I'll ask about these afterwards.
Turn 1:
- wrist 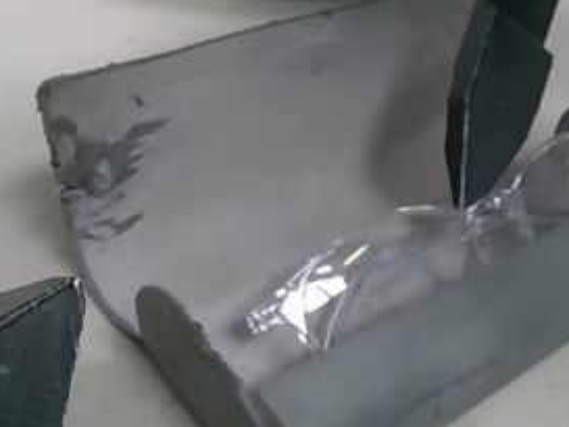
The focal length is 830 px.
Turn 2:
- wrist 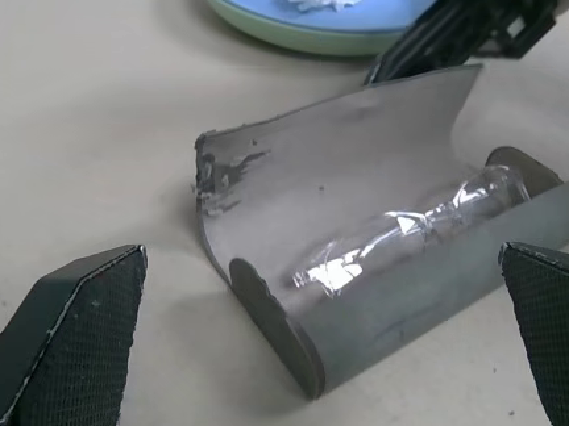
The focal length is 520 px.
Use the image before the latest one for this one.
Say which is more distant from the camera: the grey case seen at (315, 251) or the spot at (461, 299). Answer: the grey case seen at (315, 251)
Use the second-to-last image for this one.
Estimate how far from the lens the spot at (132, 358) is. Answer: 17.6 cm
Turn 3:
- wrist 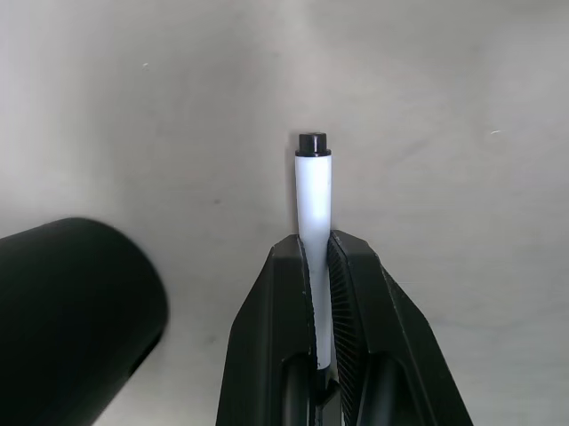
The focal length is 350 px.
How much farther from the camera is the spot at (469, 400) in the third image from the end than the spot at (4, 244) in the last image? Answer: 7.2 cm
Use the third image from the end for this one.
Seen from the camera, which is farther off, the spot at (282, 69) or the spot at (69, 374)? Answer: the spot at (282, 69)
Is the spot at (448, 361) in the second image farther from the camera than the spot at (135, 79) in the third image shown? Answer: yes
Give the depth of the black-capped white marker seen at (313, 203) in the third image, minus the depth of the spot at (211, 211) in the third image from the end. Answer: -11.1 cm
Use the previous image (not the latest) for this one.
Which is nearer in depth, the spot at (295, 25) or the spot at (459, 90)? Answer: the spot at (459, 90)
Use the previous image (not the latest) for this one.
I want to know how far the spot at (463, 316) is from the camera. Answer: 19.5 cm
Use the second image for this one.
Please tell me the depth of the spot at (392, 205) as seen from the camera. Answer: 22.8 cm
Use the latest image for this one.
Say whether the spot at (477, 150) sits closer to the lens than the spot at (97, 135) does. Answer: yes
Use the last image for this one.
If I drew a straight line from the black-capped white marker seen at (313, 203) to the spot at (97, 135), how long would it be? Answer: 6.5 cm
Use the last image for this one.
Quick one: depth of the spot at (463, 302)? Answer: 9.0 cm
